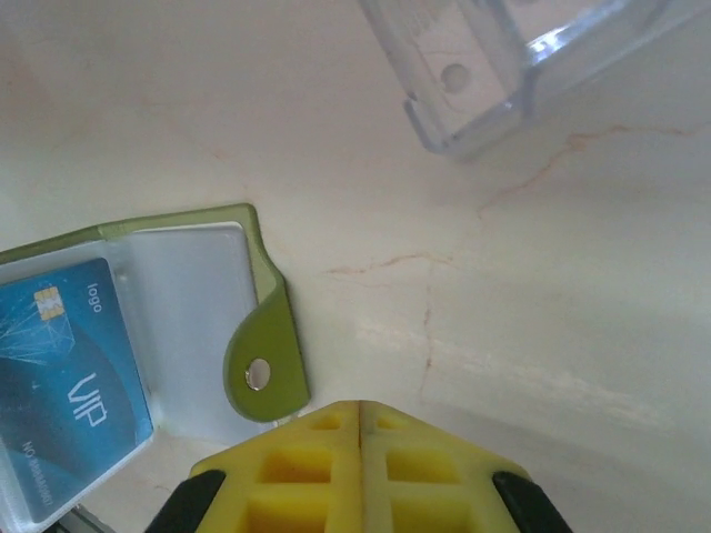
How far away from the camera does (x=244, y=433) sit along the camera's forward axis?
0.192 metres

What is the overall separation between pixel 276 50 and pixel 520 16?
7.4cm

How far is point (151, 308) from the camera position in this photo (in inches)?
7.70

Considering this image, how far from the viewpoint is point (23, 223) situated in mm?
250

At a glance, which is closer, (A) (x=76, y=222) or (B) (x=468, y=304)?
(B) (x=468, y=304)

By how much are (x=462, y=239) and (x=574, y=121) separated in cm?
4.0

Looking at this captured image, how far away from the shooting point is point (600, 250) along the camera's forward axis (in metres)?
0.106

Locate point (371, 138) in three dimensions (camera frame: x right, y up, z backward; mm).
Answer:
(5, 38, -129)

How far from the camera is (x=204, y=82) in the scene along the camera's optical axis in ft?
0.512

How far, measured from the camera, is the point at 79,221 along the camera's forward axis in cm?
22.0

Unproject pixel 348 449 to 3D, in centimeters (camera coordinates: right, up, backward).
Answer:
(-0.1, -3.0, -7.0)

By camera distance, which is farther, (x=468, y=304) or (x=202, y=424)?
(x=202, y=424)

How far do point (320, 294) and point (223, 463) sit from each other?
9.0cm

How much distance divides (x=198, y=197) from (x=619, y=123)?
0.467 ft

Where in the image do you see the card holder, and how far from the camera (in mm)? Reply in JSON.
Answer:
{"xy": [267, 322], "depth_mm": 147}

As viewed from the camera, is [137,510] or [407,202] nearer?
[407,202]

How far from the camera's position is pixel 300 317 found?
16.0 centimetres

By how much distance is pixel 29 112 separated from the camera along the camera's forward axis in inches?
8.64

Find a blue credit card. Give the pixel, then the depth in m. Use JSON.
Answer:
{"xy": [67, 383], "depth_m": 0.174}
